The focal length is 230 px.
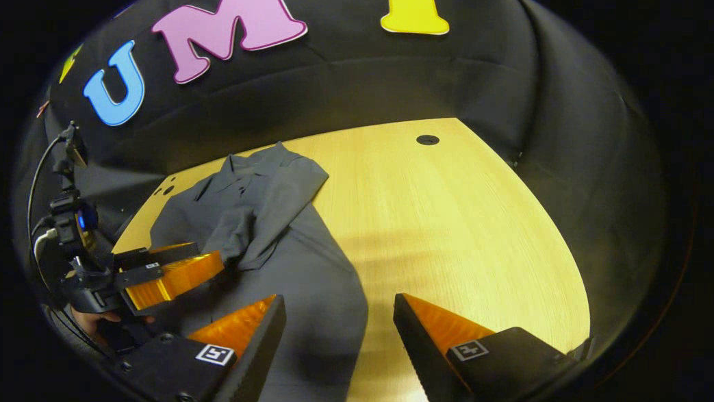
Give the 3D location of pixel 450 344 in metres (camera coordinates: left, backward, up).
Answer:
(-0.045, -0.073, -0.073)

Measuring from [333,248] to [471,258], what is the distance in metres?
0.18

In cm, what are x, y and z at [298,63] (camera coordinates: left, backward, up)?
(12.1, -39.2, 35.5)

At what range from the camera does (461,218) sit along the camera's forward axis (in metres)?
0.29

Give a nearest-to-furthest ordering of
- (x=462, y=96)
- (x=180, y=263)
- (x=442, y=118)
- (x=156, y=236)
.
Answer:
1. (x=180, y=263)
2. (x=156, y=236)
3. (x=462, y=96)
4. (x=442, y=118)

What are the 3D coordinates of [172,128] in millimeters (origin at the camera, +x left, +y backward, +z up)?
(550, -457, 262)

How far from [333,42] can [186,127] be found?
0.49m

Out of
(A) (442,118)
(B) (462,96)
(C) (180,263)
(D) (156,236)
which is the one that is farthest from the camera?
(A) (442,118)

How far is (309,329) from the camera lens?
19.8 centimetres

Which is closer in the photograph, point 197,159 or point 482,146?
point 482,146

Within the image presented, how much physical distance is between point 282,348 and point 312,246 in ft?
0.53

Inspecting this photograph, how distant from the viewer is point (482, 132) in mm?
545

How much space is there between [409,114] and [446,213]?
386 mm

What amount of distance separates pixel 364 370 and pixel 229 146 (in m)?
0.71

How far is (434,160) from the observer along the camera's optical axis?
1.353ft

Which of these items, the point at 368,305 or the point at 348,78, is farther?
the point at 348,78

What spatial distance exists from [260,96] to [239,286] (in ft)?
1.59

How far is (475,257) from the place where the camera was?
0.23 metres

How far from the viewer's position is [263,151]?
0.56 meters

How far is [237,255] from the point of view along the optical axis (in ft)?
0.89

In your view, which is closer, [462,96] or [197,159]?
[462,96]

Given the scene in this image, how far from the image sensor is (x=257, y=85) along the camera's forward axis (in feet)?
1.39

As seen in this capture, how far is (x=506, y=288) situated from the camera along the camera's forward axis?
7.49 inches
